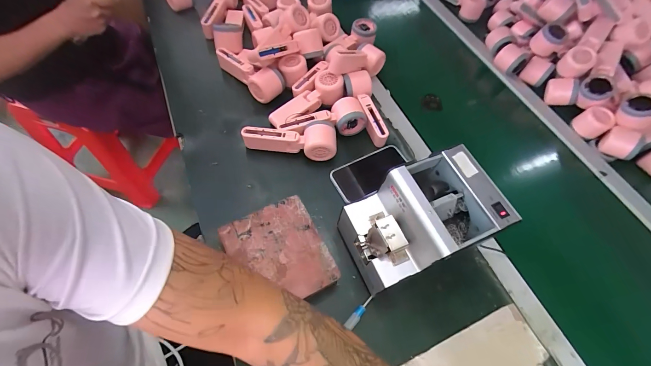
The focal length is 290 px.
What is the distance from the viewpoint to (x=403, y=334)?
421 millimetres

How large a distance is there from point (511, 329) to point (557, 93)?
21.29 inches

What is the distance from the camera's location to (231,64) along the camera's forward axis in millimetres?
614

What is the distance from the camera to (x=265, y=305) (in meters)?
0.26

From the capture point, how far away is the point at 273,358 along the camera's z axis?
0.26 metres

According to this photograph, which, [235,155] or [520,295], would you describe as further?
[235,155]

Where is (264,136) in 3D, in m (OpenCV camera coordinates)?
(-0.110, -0.084, 0.526)

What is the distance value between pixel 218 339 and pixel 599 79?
0.83 meters

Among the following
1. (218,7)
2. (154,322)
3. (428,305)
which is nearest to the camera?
(154,322)

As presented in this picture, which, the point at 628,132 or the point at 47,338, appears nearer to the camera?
the point at 47,338

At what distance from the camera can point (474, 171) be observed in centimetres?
38.6

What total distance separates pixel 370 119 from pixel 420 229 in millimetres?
254

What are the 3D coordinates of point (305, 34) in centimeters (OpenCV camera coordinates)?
(-4.0, -29.2, 57.5)

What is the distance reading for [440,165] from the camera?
0.41 m

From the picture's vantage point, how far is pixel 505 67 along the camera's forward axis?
694 millimetres

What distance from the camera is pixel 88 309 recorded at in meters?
0.21

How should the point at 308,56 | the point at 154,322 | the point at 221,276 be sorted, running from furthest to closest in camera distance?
the point at 308,56, the point at 221,276, the point at 154,322

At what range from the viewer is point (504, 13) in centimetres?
80.7

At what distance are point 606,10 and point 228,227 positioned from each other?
2.970ft

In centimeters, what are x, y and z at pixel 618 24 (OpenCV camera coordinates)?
(63.3, -34.3, 63.3)

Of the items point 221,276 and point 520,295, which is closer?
point 221,276

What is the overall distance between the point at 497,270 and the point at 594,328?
0.638 ft

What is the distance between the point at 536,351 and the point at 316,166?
1.447ft
